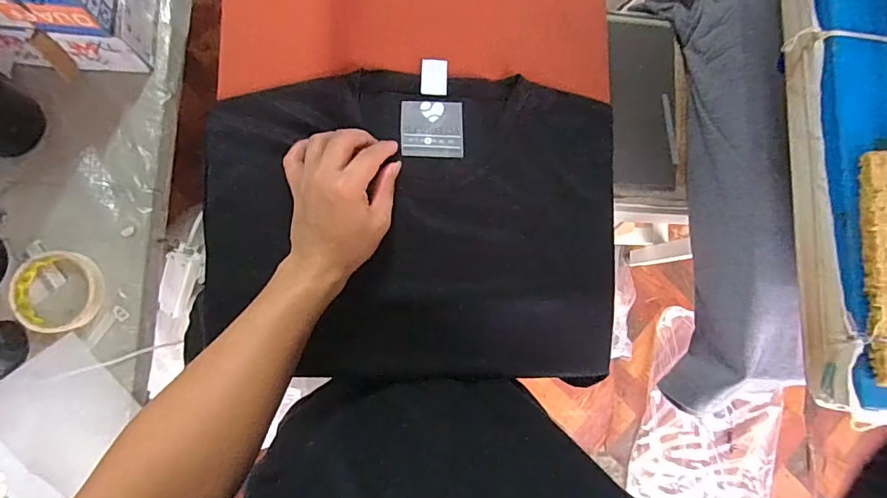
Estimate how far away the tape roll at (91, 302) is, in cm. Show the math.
Endpoints: (7, 293), (104, 293)
Physical size ~ 11.2 cm
Size in the image = 104 - 7 = 97 px
Focal length ~ 480 px
Distance = focal length * physical size / size in the image = 480 * 11.2 / 97 = 55.4 cm
